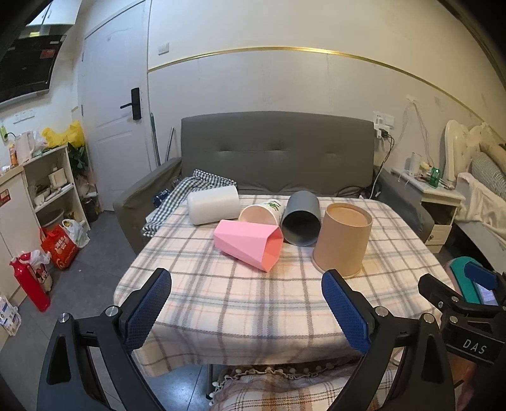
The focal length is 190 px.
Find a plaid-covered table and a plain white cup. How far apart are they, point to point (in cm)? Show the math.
Plaid-covered table: at (240, 303), depth ~ 22.7 cm
Plain white cup: at (213, 204), depth ~ 37.0 cm
Offset in the image plane ~ 14.4 cm
Depth offset = 37.0 - 22.7 = 14.3 cm
Straight-line distance = sqrt(offset in the image plane**2 + depth offset**2) = sqrt(14.4**2 + 14.3**2) = 20.3 cm
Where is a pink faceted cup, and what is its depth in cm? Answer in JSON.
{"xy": [248, 245], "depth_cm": 26.2}
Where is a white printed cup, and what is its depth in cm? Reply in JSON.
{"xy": [261, 213], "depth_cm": 31.4}
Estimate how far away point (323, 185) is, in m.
1.009
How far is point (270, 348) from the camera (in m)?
0.185
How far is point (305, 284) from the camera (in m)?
0.250
